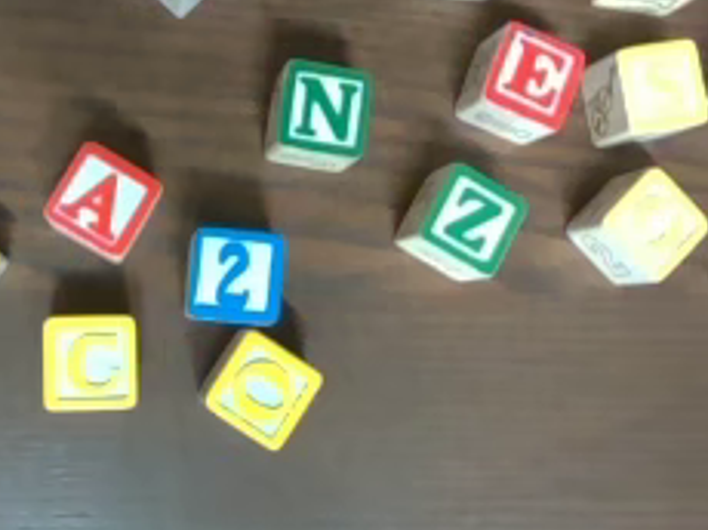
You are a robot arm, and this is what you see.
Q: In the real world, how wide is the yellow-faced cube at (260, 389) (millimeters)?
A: 32 mm
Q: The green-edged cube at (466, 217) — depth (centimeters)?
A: 33.7 cm
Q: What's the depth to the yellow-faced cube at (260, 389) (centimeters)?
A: 32.8 cm
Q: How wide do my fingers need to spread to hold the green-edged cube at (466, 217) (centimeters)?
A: 3.6 cm
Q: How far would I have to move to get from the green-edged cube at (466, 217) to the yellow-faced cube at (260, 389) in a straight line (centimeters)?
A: 9.1 cm
